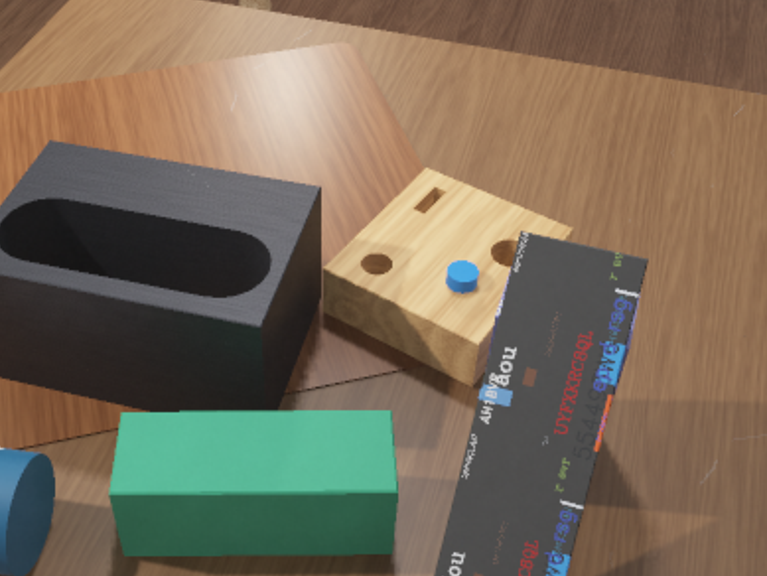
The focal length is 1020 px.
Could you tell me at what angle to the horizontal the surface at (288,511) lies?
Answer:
90°.
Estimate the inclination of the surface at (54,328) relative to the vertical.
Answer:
0°.
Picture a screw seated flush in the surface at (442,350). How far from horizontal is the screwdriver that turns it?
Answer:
0°.
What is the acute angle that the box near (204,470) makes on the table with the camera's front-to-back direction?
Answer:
84°.
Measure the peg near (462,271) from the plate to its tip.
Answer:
0.7 cm.
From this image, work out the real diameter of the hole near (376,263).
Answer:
1.5 cm.
